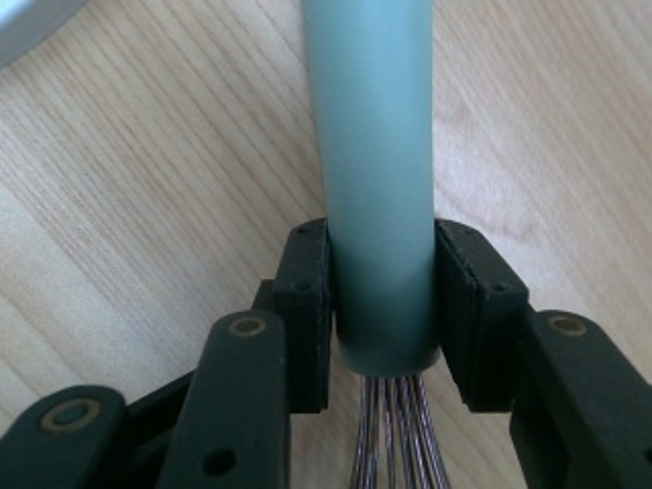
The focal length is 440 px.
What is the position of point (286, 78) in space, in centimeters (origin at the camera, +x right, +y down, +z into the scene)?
(-0.9, -3.7, 10.1)

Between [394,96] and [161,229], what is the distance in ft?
0.212

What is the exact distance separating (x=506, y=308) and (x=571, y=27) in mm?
72

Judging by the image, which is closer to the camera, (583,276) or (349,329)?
(349,329)

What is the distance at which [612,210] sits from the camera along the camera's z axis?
0.106 m

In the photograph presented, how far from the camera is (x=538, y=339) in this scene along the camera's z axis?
0.064 metres

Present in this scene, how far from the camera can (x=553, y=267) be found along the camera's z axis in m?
0.110

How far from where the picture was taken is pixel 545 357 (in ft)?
0.202

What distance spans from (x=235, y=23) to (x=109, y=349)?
0.276 ft

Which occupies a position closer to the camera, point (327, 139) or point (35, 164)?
point (327, 139)

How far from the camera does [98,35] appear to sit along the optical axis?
99 mm

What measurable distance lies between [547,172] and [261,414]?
0.291 feet

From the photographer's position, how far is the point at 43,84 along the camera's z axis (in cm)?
10.1

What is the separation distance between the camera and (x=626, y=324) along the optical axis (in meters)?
0.113

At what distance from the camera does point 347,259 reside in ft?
0.277

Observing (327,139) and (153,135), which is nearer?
(327,139)

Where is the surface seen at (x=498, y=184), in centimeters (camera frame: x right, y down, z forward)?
(4.2, -1.5, 10.5)

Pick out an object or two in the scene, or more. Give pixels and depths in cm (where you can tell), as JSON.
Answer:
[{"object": "handle", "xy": [379, 184], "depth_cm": 7.8}, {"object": "thin wires", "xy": [392, 432]}]
